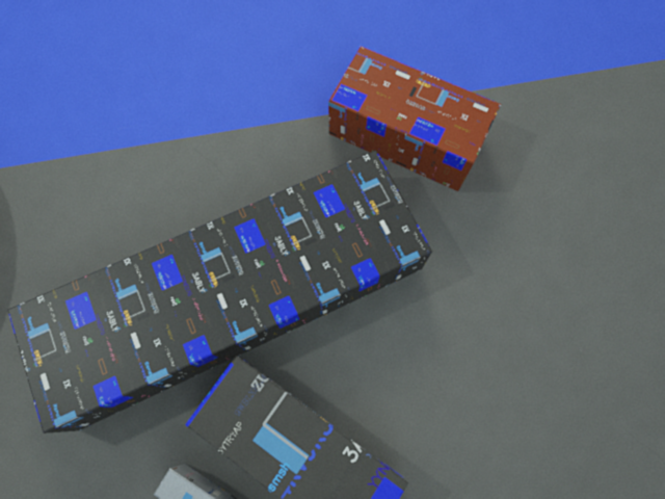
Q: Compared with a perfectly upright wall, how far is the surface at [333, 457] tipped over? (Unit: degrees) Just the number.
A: 90
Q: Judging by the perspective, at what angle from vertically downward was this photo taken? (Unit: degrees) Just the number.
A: 17
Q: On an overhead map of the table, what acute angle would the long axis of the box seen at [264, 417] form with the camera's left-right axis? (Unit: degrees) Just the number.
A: 35
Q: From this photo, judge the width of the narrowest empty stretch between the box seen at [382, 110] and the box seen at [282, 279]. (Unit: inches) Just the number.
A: 0.7
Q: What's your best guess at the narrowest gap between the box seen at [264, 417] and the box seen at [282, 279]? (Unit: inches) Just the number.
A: 0.2
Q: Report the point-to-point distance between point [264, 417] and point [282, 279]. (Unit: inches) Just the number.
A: 3.0
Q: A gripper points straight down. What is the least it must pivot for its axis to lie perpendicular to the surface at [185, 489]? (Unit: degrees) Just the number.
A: 1
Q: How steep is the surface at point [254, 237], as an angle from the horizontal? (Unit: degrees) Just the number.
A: 0
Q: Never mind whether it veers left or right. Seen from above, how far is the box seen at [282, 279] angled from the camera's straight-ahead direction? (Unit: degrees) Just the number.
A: 66
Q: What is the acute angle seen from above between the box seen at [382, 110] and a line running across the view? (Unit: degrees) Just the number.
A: 27
